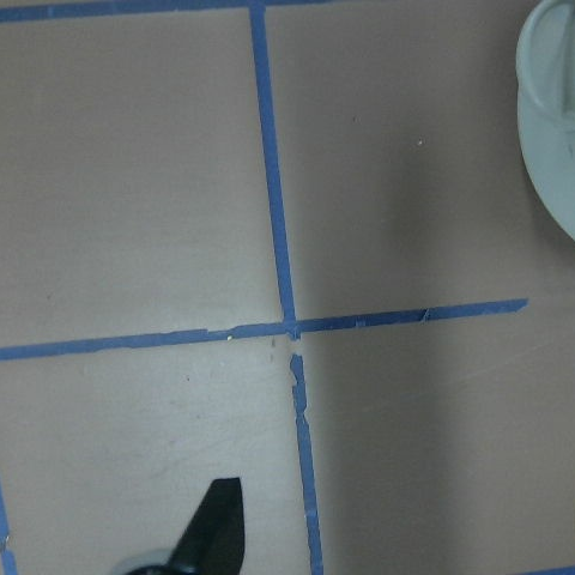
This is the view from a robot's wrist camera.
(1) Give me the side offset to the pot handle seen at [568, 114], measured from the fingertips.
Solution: Maybe 0.094 metres to the right.
